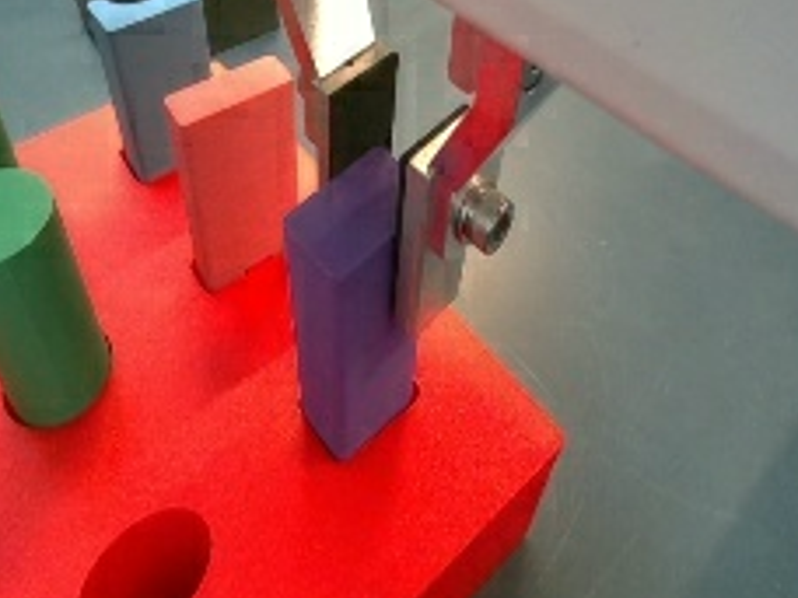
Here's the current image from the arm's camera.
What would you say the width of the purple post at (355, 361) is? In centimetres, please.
2.4 cm
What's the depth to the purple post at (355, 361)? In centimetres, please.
14.3 cm
